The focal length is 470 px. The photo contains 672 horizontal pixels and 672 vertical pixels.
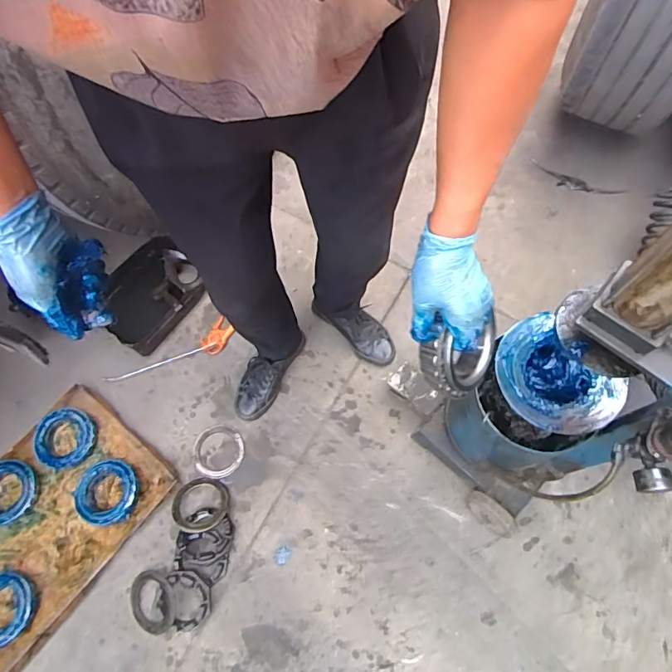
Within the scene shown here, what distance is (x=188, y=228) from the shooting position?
2.012 ft

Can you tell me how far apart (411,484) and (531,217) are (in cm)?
83.3

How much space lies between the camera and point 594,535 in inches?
39.94

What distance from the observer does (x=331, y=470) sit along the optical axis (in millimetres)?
1093

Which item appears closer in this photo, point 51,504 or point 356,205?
point 356,205

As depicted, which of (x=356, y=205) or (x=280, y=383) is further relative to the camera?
(x=280, y=383)

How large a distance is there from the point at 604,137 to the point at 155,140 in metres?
1.433

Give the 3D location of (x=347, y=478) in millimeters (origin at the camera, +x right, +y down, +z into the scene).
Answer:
(26, 331, 1087)

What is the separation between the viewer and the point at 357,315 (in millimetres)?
1157

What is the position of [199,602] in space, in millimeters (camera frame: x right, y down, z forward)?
(-292, 571, 1001)

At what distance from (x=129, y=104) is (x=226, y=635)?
3.238ft

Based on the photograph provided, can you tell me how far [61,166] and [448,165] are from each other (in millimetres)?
714

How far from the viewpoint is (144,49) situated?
22.1cm

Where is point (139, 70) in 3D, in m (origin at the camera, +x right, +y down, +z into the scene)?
(-0.102, -0.138, 0.243)

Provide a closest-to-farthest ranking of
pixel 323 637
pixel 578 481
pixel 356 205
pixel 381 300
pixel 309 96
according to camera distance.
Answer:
pixel 309 96 → pixel 356 205 → pixel 323 637 → pixel 578 481 → pixel 381 300

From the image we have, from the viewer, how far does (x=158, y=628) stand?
977mm

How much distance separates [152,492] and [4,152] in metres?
0.858

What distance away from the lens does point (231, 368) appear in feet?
3.923

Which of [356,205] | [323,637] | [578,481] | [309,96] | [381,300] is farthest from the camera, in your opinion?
[381,300]

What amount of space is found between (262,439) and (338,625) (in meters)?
0.421

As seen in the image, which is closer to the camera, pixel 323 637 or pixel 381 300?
pixel 323 637

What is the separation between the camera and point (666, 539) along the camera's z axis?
100.0 centimetres

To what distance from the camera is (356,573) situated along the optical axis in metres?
1.001
